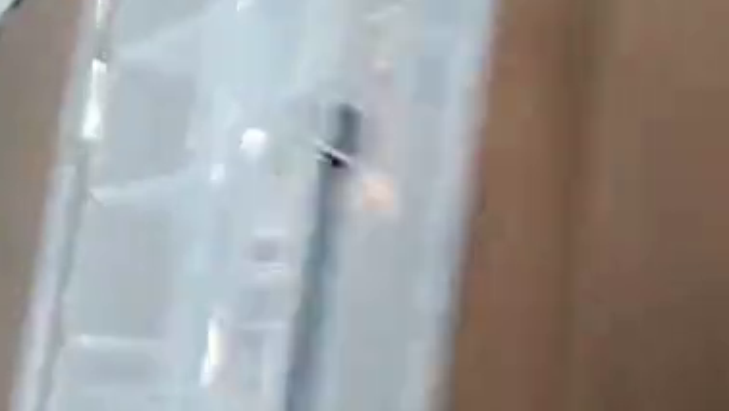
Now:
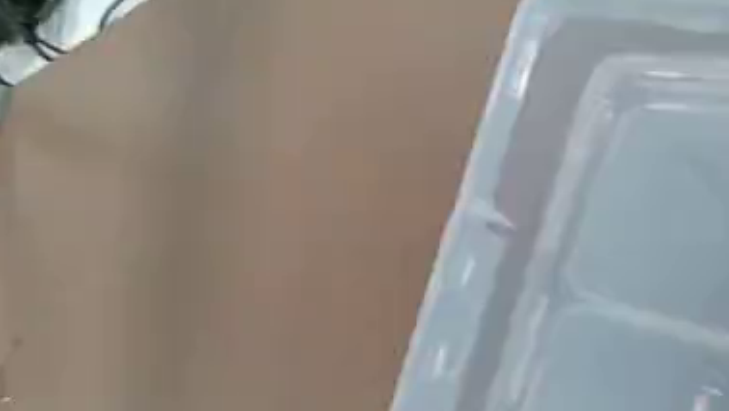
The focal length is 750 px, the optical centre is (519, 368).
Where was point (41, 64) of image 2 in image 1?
out of view
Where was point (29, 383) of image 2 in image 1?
out of view
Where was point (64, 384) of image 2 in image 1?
out of view
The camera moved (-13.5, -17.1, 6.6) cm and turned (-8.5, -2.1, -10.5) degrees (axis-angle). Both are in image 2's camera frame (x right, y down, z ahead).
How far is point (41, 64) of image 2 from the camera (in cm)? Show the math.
Same point in image 1: out of view, so can't triangulate
Depth ≈ 76.6 cm
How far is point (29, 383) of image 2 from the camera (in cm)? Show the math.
Same point in image 1: out of view, so can't triangulate
Depth ≈ 67.7 cm
